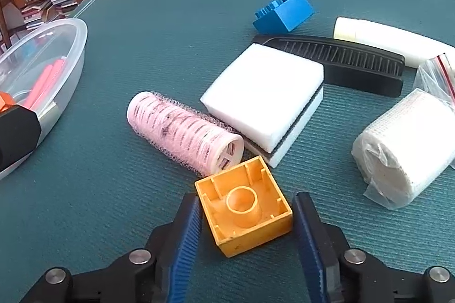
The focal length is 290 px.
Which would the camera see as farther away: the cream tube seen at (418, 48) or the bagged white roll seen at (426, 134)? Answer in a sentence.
I'd go with the cream tube.

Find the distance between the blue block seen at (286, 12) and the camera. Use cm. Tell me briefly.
Around 18.2 cm.

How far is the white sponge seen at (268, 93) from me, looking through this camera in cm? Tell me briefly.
About 14.0 cm.

